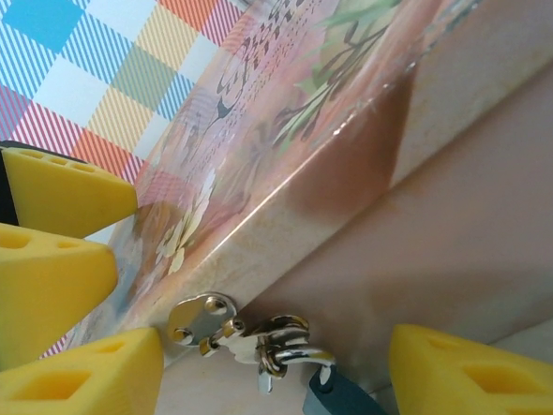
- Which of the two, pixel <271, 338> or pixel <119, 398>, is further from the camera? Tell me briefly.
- pixel <271, 338>
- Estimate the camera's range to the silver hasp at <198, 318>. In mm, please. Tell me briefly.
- Around 86mm.
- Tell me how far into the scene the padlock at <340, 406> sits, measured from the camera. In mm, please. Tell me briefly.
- Around 97mm.
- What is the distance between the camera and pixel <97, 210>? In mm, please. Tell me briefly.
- Estimated at 180mm.
